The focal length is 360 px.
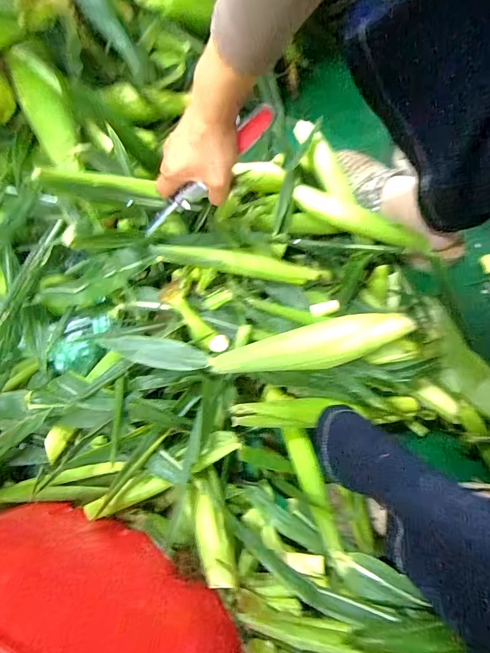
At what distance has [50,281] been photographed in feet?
1.609

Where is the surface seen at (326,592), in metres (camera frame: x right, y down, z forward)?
(0.074, 0.240, 0.329)

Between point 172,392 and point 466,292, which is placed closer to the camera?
point 172,392

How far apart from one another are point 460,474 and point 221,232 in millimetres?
416

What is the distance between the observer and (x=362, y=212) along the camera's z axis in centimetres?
47.1

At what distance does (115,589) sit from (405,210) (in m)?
0.533

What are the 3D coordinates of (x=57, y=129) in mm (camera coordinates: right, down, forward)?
(-223, -234, 433)

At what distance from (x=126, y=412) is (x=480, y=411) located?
423 mm

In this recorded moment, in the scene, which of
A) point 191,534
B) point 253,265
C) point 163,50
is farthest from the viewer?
point 163,50

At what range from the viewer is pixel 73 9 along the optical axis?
0.383 m

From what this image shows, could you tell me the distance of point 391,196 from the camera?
1.599ft

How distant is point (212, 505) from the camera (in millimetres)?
378

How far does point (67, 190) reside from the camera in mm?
395

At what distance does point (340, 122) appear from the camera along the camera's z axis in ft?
2.246

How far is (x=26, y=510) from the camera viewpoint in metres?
0.400

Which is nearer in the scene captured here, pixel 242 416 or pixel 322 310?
pixel 242 416

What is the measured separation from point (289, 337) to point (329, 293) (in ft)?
0.357

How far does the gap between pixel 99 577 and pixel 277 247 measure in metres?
0.396

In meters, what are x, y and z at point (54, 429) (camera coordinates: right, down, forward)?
(-0.220, 0.120, 0.422)

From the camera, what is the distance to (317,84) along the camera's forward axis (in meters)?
0.638

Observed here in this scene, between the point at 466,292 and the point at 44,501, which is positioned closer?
the point at 44,501

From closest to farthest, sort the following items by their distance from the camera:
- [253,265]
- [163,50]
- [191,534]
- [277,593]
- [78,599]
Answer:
[78,599], [277,593], [191,534], [253,265], [163,50]

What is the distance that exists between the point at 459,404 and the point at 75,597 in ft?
1.480
